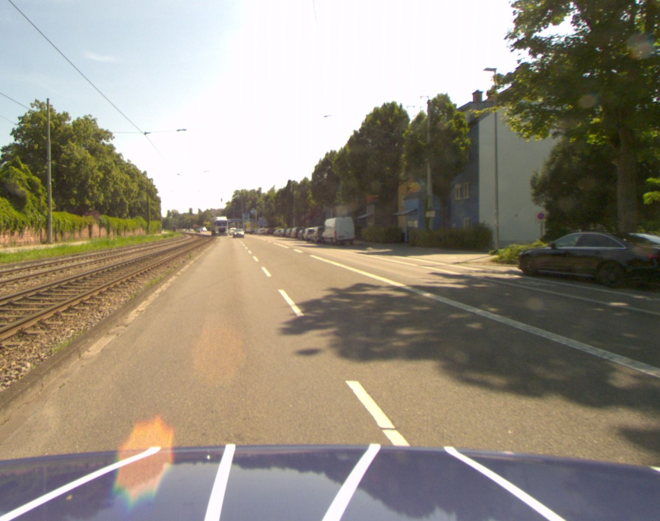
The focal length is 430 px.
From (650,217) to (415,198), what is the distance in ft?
60.6

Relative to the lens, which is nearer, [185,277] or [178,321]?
[178,321]

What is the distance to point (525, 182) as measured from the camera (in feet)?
113

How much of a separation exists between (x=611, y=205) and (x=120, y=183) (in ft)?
185

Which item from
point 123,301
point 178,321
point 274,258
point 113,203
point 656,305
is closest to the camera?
point 178,321

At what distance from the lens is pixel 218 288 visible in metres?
11.2

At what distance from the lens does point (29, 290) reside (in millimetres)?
9959

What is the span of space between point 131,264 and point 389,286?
11.8 metres

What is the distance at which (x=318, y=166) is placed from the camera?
63592 millimetres

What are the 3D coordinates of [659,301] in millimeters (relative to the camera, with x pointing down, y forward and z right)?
(864, 11824, 7175)

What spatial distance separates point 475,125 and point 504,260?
55.8ft

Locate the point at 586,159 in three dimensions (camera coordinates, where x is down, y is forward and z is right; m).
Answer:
(-4.63, 22.17, 11.02)

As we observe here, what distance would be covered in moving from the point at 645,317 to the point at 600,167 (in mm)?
15054

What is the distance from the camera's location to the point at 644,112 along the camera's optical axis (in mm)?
15328

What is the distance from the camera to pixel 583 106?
15089 mm

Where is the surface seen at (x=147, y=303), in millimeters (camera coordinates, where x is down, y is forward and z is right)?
(959, 8805, -4025)

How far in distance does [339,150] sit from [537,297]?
4634cm

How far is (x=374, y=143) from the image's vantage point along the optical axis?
40.8m

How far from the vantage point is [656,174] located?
2125 cm

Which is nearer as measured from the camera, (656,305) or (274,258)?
(656,305)

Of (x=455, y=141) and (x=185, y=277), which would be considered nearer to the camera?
(x=185, y=277)

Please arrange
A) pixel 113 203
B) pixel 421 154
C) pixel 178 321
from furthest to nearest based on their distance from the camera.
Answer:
pixel 113 203 → pixel 421 154 → pixel 178 321

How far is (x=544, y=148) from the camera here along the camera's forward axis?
3451 cm
